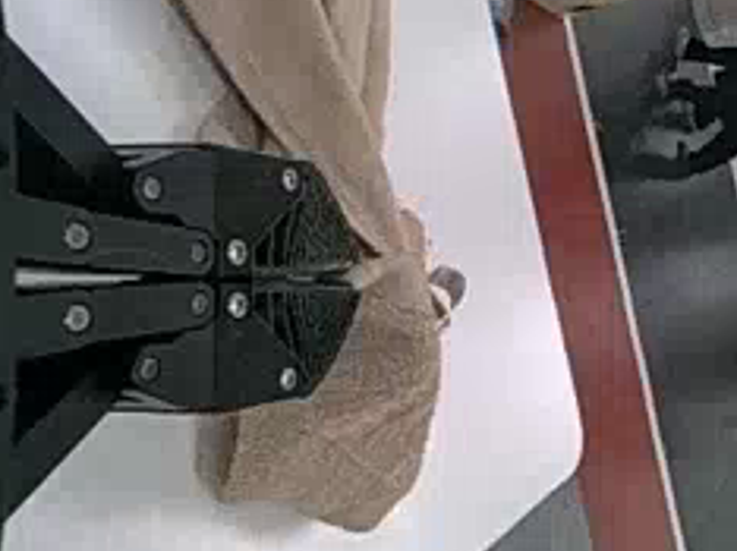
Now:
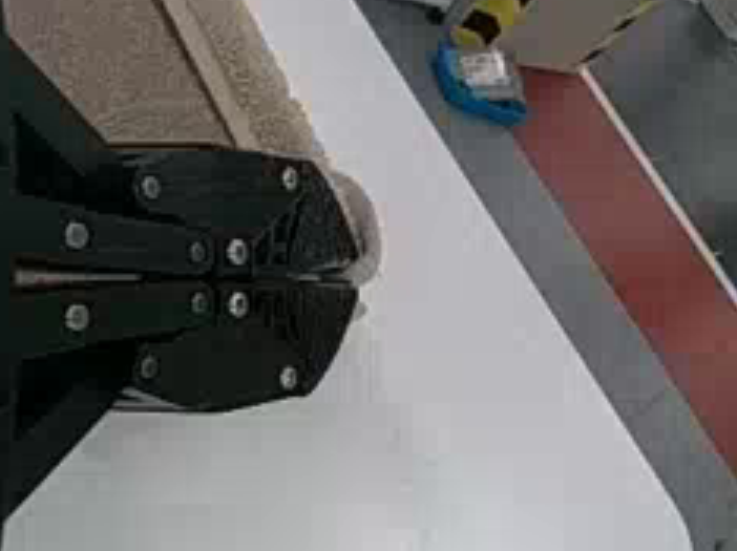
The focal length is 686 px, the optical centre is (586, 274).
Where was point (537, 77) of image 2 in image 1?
[527, 8]
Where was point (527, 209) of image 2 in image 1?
hidden
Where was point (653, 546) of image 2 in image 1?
[566, 447]
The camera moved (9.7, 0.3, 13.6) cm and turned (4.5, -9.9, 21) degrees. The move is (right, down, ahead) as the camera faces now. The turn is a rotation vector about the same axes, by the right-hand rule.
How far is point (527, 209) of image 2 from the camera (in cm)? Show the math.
Same point in image 1: hidden, so can't triangulate
Depth ≈ 210.3 cm
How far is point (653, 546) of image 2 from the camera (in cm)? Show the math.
Same point in image 1: (566, 447)
Lens distortion: small
With the camera's turn undone = (566, 447) rotated by (-4.5, 9.9, -21) degrees = (760, 482)
Disparity in x = 760 − 653 = 107 px
Pixels from centre = 760 − 586 = 174 px
Depth = (focal length × move right − pixels from centre × move ahead) / disparity = (686 × 9.7 − 174 × 13.6) / 107 = (6654.2 − 2366.4) / 107 = 4287.8 / 107 = 40.1 cm
